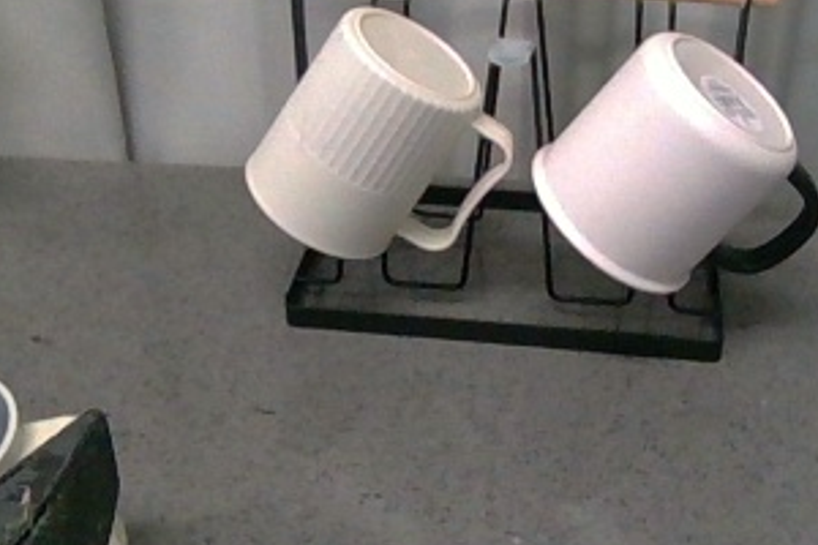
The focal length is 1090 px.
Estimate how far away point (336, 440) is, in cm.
49.7
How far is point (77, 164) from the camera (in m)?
0.715
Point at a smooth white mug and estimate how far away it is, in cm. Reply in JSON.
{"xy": [669, 170], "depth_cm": 46.4}
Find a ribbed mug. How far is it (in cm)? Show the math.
Pixel: (372, 143)
Edges: (318, 252), (453, 51)
Apparent size = √((453 − 318)² + (252 − 51)²) = 242 px
Actual size ≈ 11.7 cm
Depth = focal length × actual size ÷ apparent size = 1090 × 11.7 ÷ 242 = 52.7 cm
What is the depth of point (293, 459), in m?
0.487
